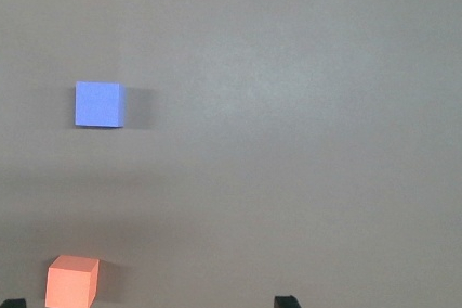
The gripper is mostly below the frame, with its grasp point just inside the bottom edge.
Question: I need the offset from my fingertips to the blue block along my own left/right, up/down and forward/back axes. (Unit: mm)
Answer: 91 mm left, 81 mm up and 420 mm forward to reach the blue block.

